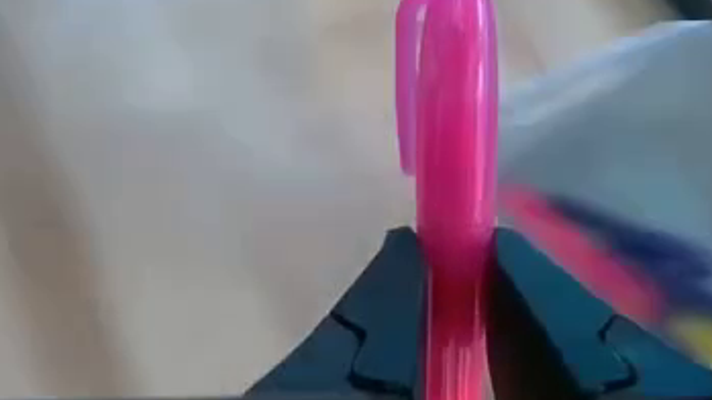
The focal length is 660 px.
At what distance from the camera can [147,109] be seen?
32.6 centimetres

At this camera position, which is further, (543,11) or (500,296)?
(543,11)

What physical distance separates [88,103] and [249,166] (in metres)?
0.086

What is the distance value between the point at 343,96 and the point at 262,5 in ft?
0.224

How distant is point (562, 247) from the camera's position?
29.5cm

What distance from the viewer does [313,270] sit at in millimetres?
304

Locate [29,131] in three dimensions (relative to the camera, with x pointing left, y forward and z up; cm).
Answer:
(15.5, 32.2, 3.3)

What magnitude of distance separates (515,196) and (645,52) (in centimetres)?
8.8

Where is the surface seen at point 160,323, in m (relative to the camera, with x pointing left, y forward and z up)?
(0.084, 0.297, -0.053)

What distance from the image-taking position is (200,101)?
0.328 metres

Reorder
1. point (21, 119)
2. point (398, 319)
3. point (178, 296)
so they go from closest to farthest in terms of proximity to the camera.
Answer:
point (398, 319) < point (178, 296) < point (21, 119)

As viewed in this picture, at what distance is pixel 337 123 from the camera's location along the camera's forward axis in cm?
32.5

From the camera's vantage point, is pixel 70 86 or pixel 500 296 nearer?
pixel 500 296

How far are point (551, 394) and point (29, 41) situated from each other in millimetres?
340

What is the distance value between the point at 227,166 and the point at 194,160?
0.052 ft

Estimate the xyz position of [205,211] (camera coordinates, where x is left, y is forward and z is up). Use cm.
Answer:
(6.9, 31.1, -0.4)

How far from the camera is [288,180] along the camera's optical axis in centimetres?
31.6

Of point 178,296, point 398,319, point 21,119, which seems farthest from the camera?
point 21,119

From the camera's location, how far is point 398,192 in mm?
315

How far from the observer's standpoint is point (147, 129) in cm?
32.3

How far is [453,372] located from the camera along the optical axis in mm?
96

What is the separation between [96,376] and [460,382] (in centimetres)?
23.5

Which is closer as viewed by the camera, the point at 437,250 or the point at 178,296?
the point at 437,250
